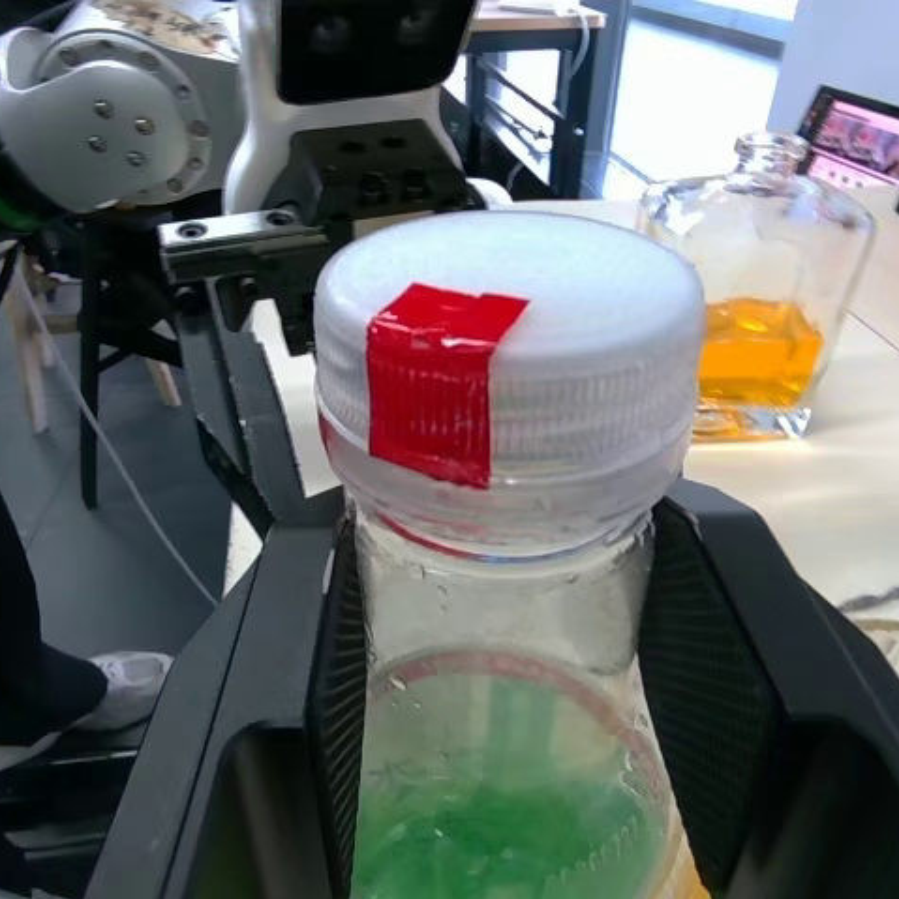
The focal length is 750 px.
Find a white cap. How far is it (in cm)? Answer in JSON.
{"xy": [592, 389], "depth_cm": 6.2}
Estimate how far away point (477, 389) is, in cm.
6.1
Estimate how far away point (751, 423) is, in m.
0.38
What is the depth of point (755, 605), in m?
0.07
